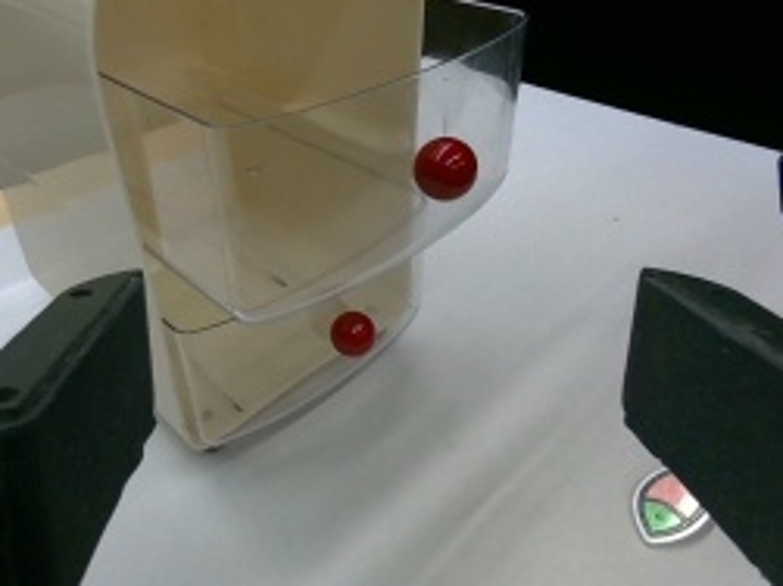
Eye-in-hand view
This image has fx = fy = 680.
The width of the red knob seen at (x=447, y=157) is 1.6 cm.
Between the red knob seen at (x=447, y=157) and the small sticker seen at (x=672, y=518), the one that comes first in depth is the red knob.
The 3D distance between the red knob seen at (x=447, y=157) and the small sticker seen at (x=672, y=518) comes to 16.5 cm.
